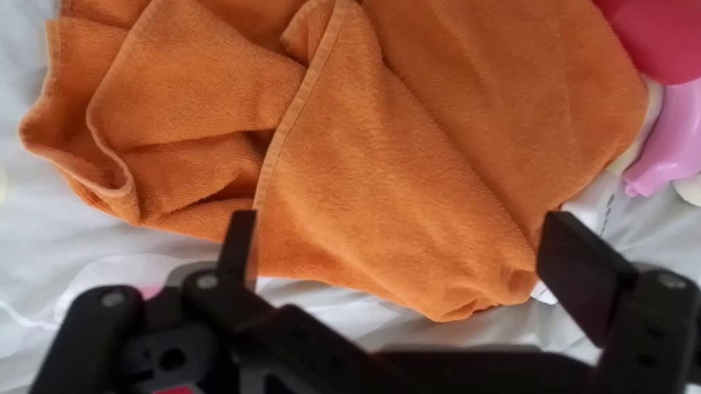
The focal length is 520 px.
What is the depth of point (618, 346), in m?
0.09
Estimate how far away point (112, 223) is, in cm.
37.7
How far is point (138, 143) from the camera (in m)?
0.35
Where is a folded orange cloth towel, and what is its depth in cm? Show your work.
Position in the image: (337, 123)
Opposite edges: (60, 13), (622, 153)
Span in the image = √((622 − 60)² + (153 − 13)²) = 579 px
Actual span ≈ 39.1 cm
Depth = focal length × actual span / span in the image = 520 × 39.1 / 579 = 35.1 cm
